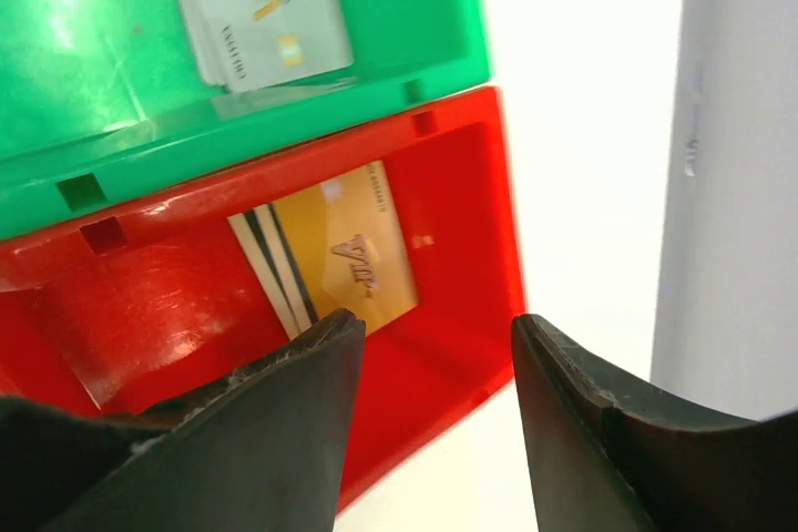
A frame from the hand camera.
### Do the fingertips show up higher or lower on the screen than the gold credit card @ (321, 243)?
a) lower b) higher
a

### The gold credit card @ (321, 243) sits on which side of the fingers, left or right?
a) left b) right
a

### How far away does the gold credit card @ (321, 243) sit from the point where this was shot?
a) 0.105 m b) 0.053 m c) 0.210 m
c

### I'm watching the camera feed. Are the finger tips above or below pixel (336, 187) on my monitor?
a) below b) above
a

